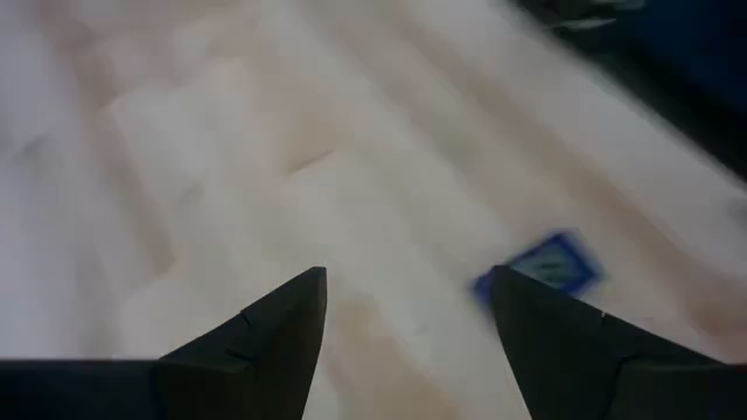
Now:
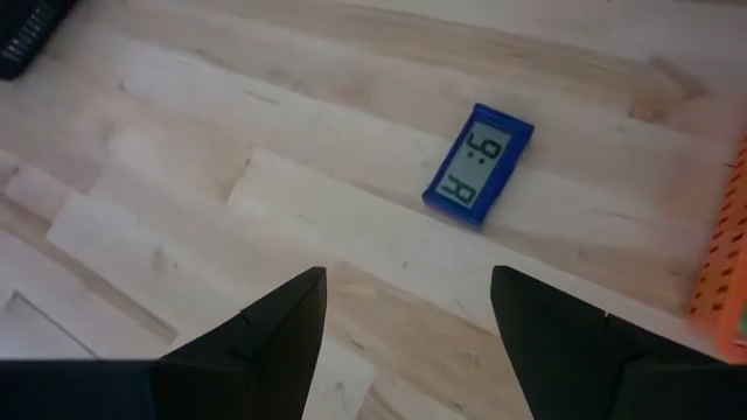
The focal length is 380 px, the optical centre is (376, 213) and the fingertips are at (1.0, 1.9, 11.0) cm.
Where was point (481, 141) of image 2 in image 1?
[547, 263]
